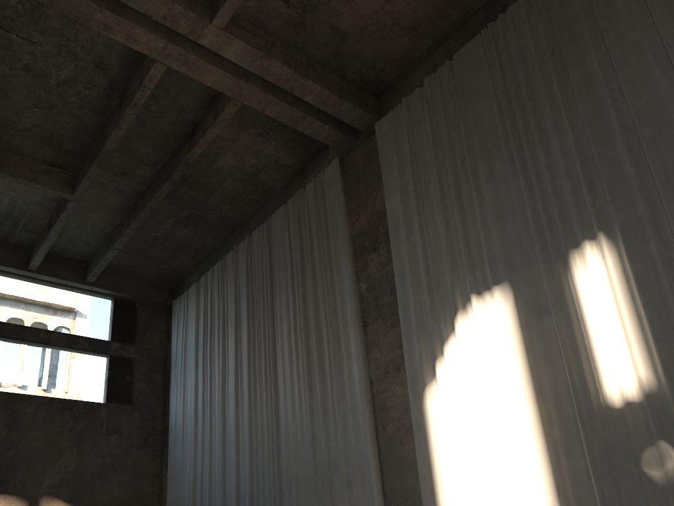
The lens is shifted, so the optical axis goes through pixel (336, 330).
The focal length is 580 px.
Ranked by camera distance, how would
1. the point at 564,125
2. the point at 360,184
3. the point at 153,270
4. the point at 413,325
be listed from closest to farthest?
1. the point at 564,125
2. the point at 413,325
3. the point at 360,184
4. the point at 153,270

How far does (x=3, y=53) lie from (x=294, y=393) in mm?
7699

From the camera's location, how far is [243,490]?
39.4ft

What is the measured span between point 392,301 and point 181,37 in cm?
547

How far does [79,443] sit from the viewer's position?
1459 centimetres

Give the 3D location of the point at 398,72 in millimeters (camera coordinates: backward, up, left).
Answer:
(-10675, 4778, -1136)

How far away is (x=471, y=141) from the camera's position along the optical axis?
8911 millimetres

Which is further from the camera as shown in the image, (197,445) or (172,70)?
(197,445)

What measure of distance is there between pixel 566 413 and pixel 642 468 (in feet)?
3.41

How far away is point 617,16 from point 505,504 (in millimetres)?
6343

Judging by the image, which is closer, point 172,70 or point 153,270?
point 172,70

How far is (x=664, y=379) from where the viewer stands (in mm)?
6058

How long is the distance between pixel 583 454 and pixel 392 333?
3840 mm

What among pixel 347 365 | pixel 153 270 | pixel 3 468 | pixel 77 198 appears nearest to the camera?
pixel 347 365

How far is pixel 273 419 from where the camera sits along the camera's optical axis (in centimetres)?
1156

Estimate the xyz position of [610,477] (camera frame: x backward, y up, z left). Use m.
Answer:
(-6.27, -1.59, -2.96)

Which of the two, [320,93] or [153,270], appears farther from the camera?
[153,270]

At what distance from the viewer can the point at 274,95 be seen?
33.9 feet

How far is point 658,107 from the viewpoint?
671cm

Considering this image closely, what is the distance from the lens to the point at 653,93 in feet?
22.3

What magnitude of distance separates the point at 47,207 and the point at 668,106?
12635 millimetres

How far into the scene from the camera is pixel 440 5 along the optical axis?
31.1 feet

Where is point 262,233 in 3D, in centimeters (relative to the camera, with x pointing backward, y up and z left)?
(-1350, 228, 174)
